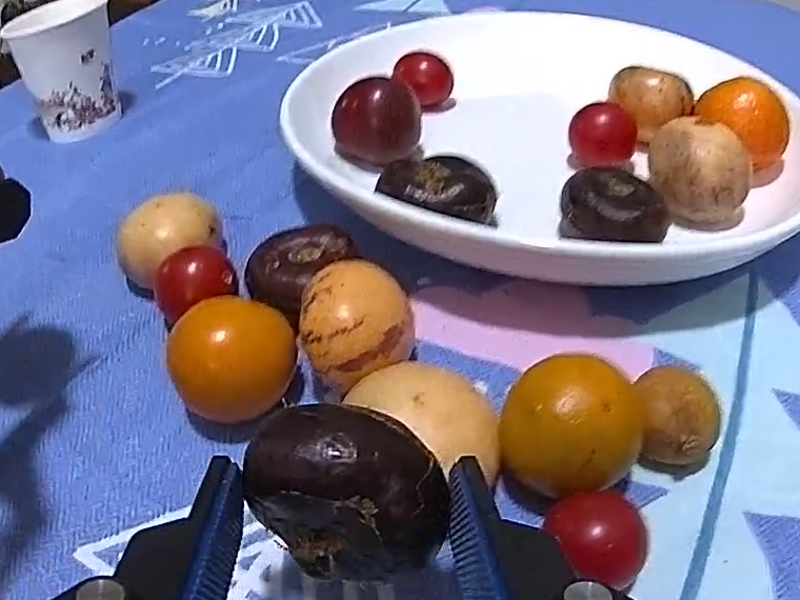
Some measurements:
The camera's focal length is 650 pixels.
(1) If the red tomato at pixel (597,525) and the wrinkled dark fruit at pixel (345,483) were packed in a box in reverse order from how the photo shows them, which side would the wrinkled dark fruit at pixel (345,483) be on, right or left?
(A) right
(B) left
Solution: (A)
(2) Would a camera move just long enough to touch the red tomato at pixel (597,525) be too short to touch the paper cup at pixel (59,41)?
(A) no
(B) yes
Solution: (B)
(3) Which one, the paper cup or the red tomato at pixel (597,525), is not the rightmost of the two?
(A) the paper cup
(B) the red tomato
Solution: (A)
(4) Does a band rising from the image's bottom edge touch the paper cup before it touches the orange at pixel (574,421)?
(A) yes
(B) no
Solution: (B)
